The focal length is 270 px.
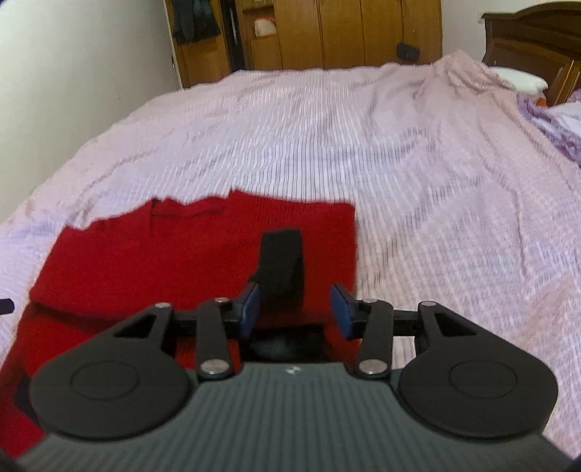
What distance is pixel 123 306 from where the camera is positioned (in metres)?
0.22

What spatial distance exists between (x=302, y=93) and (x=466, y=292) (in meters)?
0.73

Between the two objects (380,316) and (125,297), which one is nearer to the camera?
(380,316)

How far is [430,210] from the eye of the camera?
11.23 inches

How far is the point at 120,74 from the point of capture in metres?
1.96

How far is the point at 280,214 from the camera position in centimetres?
31.1

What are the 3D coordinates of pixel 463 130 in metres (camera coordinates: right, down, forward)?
(0.341, -0.195, 0.446)

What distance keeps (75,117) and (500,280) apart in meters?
2.60

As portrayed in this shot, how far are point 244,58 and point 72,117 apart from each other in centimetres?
194.1

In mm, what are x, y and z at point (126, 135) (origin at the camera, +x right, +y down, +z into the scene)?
(-570, -316, 767)

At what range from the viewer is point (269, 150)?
1.466 ft

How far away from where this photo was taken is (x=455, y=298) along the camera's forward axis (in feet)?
0.64

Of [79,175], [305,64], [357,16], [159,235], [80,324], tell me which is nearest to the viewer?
[80,324]

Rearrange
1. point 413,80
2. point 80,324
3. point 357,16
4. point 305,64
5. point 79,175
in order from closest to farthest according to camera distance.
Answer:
point 80,324
point 79,175
point 413,80
point 357,16
point 305,64

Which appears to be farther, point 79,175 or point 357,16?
point 357,16

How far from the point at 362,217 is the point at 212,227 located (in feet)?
0.56

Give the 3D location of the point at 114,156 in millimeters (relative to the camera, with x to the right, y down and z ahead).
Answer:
(-493, -196, 617)

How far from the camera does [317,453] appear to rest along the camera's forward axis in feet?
0.11

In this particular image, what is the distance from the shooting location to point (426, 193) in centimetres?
31.0

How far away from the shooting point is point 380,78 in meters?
0.90

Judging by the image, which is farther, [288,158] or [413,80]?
[413,80]

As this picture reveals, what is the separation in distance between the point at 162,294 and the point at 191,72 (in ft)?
11.21

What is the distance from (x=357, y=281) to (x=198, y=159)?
0.38 meters
